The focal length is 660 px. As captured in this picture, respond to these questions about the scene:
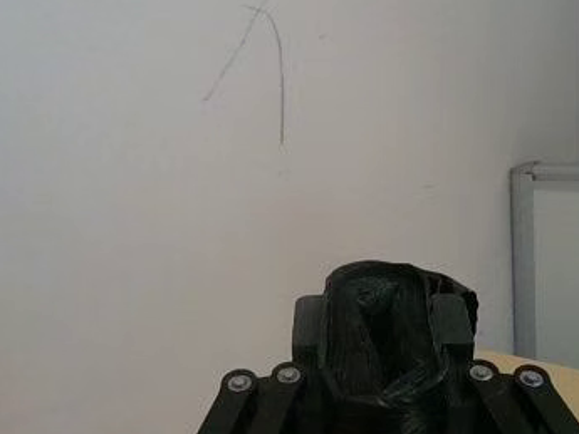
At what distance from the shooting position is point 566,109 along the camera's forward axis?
3.231ft

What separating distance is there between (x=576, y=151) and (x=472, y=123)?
361 millimetres

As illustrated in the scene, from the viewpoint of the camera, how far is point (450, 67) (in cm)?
71.6

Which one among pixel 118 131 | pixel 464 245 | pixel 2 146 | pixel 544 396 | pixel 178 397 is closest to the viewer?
pixel 544 396

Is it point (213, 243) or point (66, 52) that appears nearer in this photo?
point (66, 52)

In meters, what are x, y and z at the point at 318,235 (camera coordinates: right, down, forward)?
(0.027, 0.017, 0.599)

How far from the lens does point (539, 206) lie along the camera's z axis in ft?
2.924

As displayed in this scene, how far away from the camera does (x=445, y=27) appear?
2.289 ft

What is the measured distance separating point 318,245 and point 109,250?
0.207 m

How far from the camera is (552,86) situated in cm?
93.3

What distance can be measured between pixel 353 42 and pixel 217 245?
221 mm

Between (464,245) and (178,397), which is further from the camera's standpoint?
(464,245)

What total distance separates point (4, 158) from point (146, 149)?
0.310 ft

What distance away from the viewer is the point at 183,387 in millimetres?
510

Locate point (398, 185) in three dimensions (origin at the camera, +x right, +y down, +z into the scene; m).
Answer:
(0.113, -0.032, 0.681)

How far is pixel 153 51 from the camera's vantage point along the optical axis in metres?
0.456

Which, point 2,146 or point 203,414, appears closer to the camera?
point 2,146

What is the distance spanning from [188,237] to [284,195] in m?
0.100

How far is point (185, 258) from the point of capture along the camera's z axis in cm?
50.0

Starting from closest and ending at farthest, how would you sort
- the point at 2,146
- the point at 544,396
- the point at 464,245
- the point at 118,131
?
the point at 544,396 → the point at 2,146 → the point at 118,131 → the point at 464,245

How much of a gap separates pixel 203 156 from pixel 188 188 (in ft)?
0.086

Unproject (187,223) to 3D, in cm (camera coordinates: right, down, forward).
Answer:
(-7.4, 0.6, 49.7)

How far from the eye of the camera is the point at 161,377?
0.495 metres
